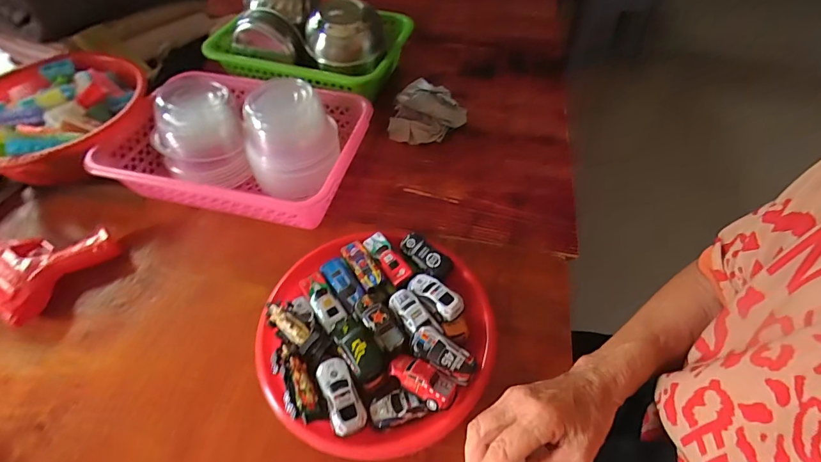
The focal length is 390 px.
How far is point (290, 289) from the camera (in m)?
0.365
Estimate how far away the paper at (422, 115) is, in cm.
59.7
